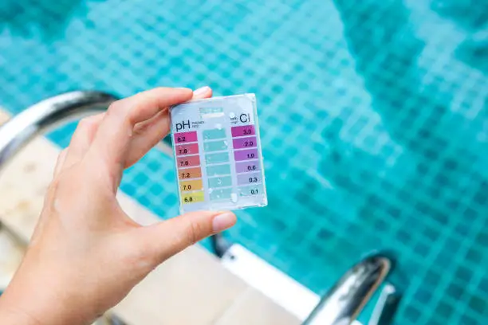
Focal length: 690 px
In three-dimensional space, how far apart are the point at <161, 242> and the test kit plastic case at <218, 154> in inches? about 2.9 inches
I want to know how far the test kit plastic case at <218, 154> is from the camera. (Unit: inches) about 15.9 inches
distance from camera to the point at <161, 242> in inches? about 13.8 inches
